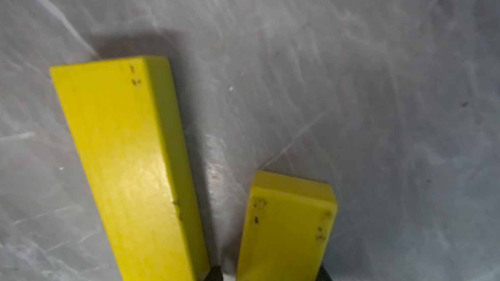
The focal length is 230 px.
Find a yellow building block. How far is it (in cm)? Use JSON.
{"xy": [288, 232], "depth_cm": 7.6}
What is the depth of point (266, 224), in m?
0.075
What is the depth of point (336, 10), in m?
0.068
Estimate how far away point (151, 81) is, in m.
0.064
